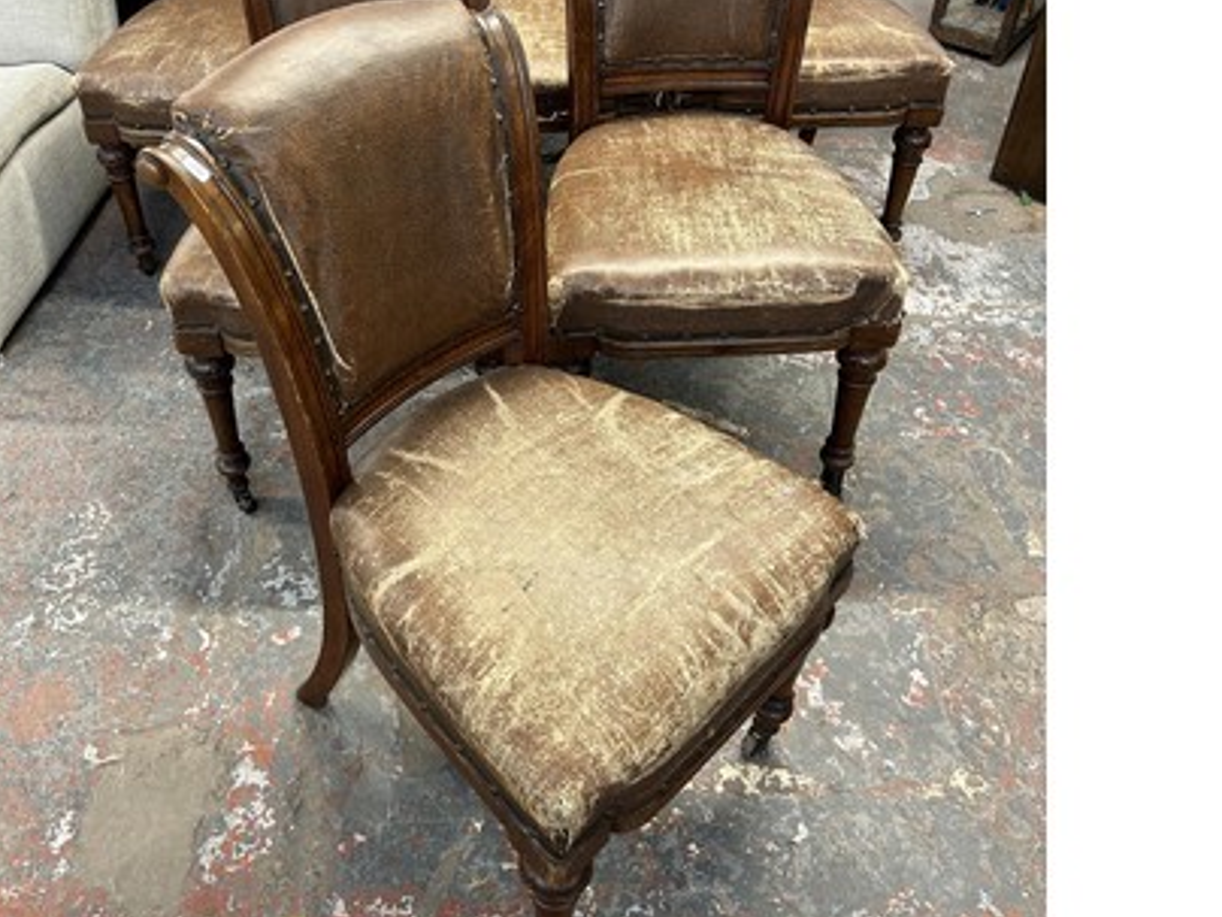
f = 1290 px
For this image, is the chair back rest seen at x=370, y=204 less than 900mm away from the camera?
No

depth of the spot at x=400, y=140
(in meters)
1.184m

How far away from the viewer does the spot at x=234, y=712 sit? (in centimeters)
147.6cm

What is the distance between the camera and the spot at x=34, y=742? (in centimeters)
145.8cm

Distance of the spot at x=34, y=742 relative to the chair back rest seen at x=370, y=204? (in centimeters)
75.8cm

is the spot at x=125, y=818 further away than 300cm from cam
No

